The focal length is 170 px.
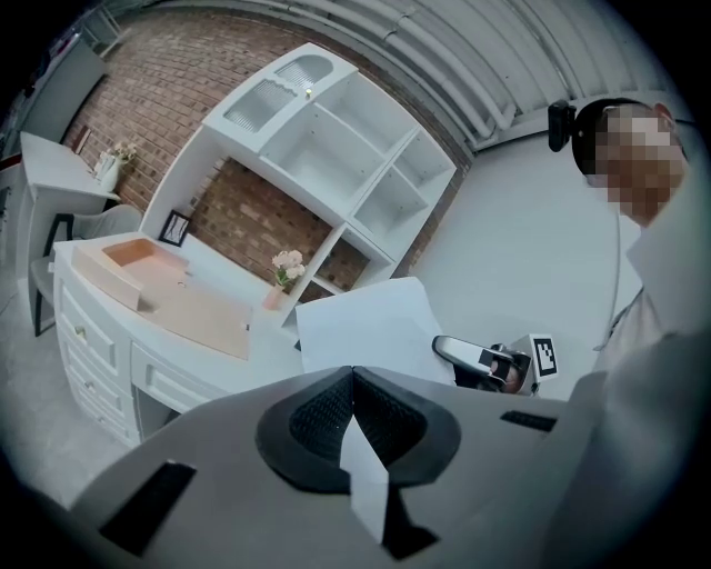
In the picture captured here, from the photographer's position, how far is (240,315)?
0.54 m

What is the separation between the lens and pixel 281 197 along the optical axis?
2.547 ft

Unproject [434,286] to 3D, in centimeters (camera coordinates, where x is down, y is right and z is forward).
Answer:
(0.8, 48.0, 91.1)

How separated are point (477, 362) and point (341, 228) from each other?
22.84 inches

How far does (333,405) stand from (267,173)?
0.82 m

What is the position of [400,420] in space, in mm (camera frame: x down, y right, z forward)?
(62, 22, 62)

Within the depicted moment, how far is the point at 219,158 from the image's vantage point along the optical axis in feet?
2.02

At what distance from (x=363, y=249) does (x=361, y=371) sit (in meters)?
0.74

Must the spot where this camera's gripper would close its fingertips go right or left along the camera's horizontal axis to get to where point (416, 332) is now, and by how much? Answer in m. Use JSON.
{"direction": "right", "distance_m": 0.075}

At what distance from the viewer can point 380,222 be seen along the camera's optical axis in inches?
35.26

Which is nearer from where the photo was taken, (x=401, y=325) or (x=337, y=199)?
(x=401, y=325)

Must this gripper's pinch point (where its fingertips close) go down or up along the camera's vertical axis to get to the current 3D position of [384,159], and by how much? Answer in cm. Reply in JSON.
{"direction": "up", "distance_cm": 58.1}

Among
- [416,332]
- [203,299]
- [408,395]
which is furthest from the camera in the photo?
[203,299]

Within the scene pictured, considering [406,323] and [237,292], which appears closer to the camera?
[406,323]

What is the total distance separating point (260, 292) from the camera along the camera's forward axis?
0.78 metres

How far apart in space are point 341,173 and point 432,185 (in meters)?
0.50

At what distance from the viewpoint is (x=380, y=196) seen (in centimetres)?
85.2

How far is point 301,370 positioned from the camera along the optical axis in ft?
1.61

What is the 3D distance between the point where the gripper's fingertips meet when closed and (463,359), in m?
0.14

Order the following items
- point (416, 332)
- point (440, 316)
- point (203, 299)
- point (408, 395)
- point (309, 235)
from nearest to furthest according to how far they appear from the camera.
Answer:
point (408, 395) → point (416, 332) → point (203, 299) → point (440, 316) → point (309, 235)

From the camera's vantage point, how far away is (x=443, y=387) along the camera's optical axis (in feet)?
0.23

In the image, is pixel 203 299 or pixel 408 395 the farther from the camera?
pixel 203 299

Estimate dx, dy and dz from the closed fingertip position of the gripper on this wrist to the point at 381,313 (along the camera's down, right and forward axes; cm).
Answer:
(-1.6, 3.0, 10.1)

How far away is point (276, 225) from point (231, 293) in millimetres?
412

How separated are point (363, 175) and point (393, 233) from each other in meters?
0.35

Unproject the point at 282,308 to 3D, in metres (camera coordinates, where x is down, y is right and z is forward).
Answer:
(0.111, -0.326, 0.752)

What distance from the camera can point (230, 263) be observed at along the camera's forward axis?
27.71 inches
